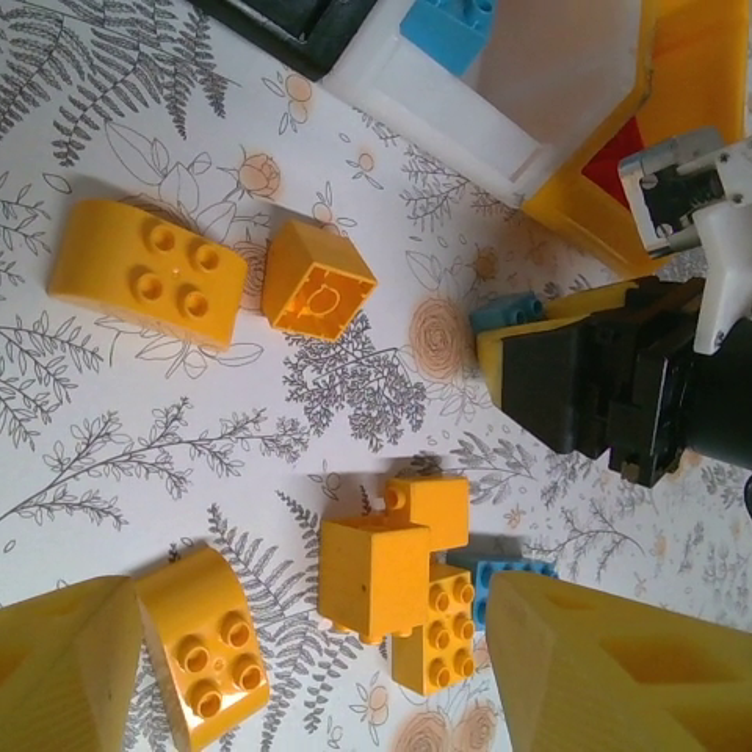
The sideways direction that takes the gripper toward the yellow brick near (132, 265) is left.
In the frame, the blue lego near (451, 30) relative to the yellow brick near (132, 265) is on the right.
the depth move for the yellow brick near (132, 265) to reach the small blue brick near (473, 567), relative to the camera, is farther
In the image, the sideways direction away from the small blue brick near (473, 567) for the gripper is left.
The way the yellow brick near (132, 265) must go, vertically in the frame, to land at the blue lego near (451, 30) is up.
